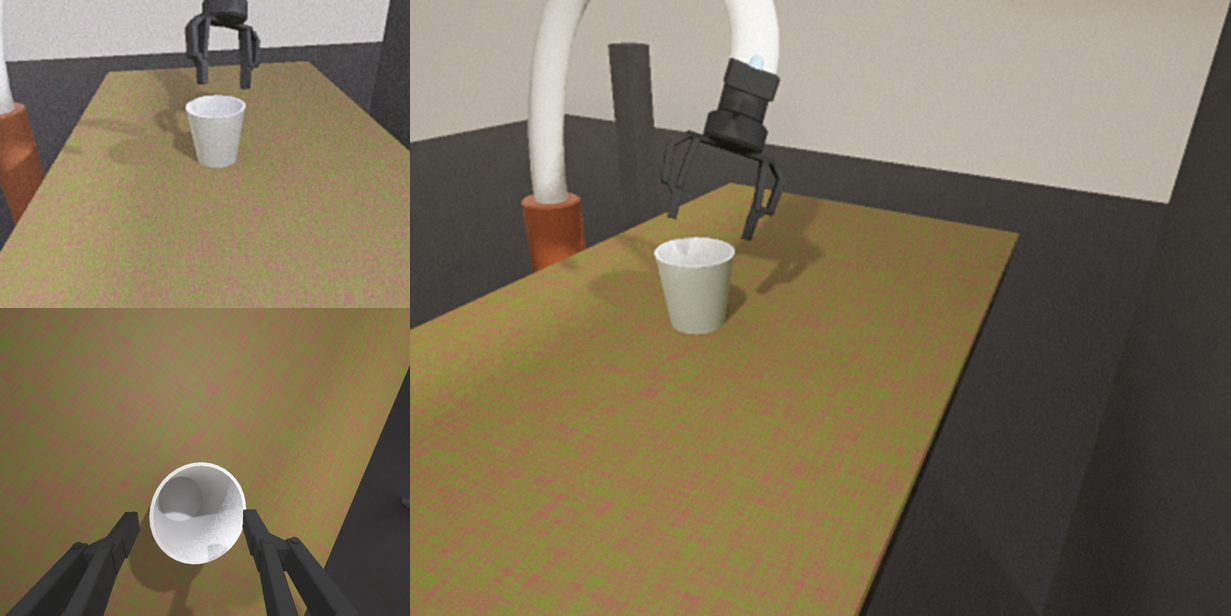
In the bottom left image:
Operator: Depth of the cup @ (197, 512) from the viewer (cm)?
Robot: I'd say 27 centimeters.
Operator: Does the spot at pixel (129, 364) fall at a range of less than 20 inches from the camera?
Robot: Yes
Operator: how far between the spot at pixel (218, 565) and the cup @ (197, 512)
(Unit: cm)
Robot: Somewhere around 8 centimeters.
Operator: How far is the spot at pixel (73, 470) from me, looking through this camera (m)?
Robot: 0.23 meters.
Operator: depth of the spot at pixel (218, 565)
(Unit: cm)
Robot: Approximately 28 centimeters.
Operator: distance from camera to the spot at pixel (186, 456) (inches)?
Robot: Depth: 11 inches.
